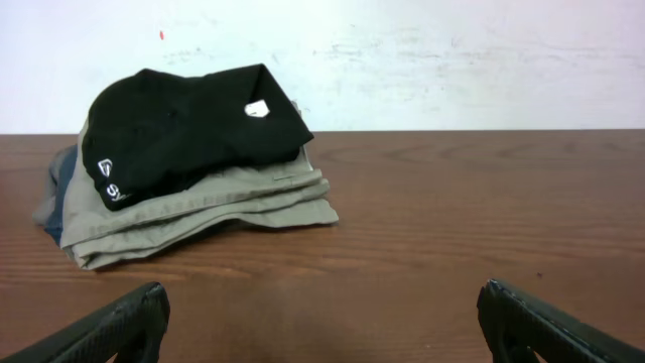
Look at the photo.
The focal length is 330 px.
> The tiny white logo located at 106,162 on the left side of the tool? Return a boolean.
True
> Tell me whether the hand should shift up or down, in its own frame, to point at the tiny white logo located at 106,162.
You'd move down.
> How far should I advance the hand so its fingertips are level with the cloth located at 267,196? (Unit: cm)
24.2 cm from the fingertips.
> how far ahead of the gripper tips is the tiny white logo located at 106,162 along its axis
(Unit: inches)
Approx. 8.5 in.
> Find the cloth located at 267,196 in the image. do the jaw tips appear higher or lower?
In the image, the jaw tips appear lower than the cloth located at 267,196.
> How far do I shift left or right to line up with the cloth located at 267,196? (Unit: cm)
Close to 6.2 cm left.
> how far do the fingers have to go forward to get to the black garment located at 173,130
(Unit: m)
Around 0.252 m to go.
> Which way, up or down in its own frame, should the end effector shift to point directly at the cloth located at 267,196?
You'd move down.
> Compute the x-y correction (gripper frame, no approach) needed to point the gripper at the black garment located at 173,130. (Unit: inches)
Move 6.1 in left and 1.1 in down.
